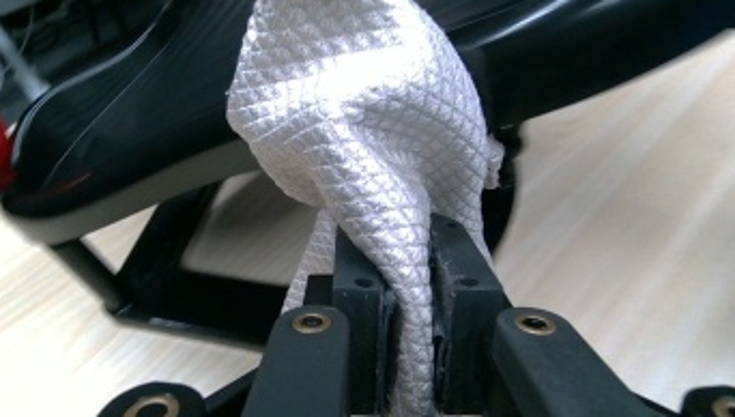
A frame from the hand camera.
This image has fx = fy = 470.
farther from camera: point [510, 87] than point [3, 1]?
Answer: No.
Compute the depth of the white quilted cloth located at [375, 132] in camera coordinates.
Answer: It's about 87 mm away.
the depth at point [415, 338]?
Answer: Approximately 81 mm.
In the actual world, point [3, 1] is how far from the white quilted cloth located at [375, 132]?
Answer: About 1665 mm, straight-line.
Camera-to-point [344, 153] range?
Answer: Point [344, 153] sits about 85 mm away.
